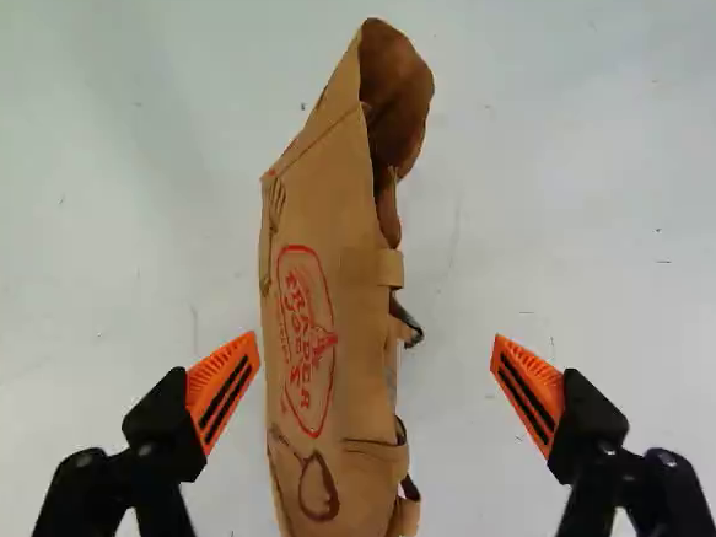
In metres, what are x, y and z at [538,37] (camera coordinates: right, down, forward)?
(0.311, -0.399, 0.492)

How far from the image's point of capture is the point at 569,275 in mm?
488

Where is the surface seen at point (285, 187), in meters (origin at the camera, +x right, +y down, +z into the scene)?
(-0.060, -0.067, 0.251)

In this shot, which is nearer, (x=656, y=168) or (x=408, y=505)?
(x=408, y=505)

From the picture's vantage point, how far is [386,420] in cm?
15.8

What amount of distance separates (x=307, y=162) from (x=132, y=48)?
1.483ft

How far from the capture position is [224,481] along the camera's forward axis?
43.9 cm

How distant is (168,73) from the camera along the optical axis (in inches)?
17.76

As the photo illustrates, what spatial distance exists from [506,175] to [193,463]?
537 mm

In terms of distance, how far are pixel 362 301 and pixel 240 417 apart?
0.388m

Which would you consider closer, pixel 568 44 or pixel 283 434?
pixel 283 434

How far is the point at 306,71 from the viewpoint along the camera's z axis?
46.4cm

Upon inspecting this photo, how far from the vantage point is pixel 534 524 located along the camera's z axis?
47.3 cm

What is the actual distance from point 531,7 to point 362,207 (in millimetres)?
615

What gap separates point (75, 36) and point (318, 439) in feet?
2.103

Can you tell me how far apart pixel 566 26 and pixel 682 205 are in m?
0.396

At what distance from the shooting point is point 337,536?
178 mm

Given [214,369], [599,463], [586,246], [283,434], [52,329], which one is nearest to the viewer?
[599,463]

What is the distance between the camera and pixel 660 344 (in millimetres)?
501

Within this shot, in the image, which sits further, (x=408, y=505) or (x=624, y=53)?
(x=624, y=53)

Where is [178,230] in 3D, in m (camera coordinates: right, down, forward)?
(-0.259, -0.054, 0.446)

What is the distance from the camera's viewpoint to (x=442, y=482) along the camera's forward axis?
0.463 meters

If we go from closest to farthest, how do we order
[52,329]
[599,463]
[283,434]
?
1. [599,463]
2. [283,434]
3. [52,329]
